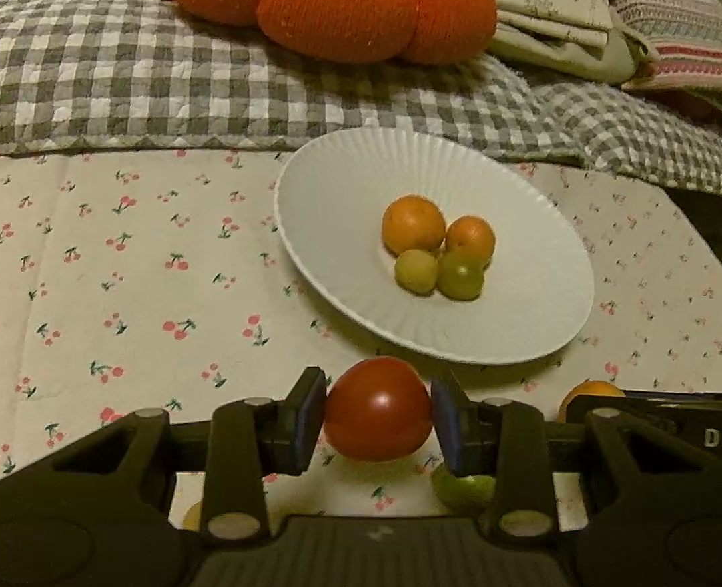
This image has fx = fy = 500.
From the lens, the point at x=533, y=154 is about 442 millimeters away.
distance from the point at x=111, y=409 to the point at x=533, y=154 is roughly 410 millimeters
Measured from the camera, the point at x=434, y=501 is 223 millimeters away.
